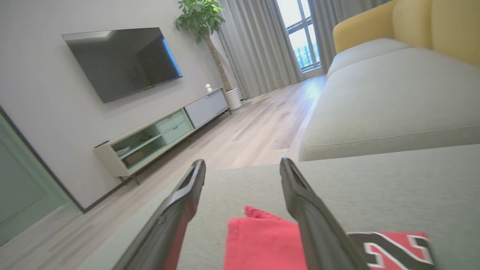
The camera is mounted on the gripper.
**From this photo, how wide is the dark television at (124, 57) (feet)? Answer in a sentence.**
In reality, the dark television at (124, 57) is 2.4 ft wide.

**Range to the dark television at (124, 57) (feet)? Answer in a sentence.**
The photo places the dark television at (124, 57) at a depth of 6.9 ft.

